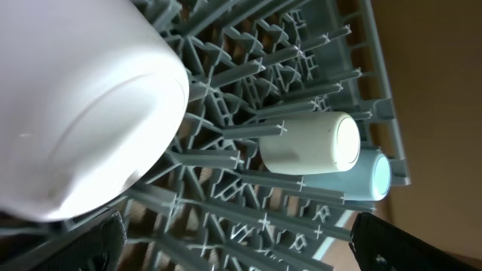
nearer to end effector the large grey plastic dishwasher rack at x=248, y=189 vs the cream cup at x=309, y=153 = the cream cup
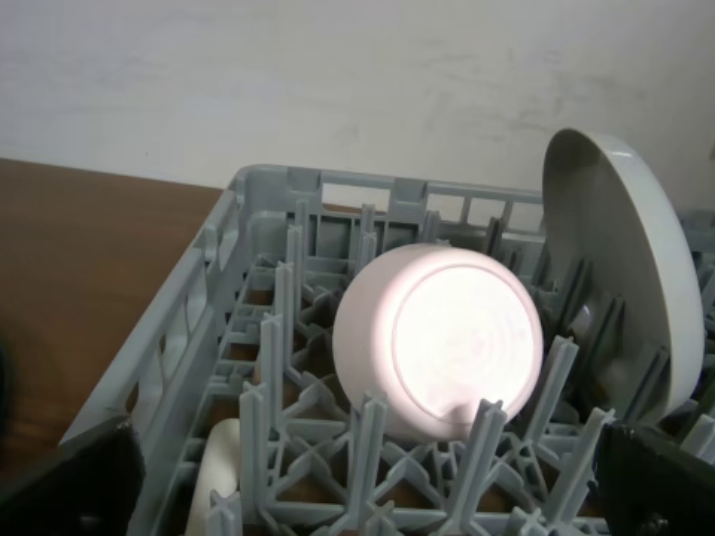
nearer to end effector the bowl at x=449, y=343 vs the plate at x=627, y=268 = the bowl
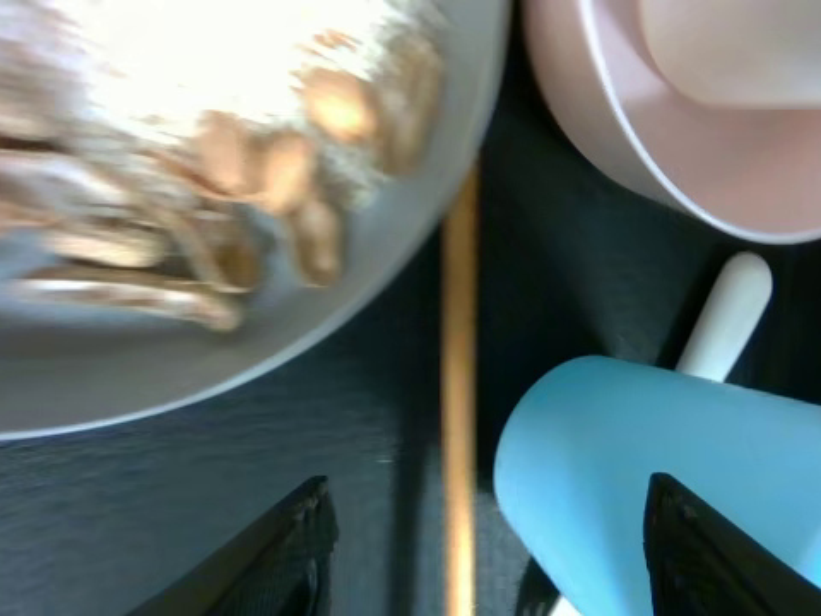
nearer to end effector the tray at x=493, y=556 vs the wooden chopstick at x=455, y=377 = the wooden chopstick
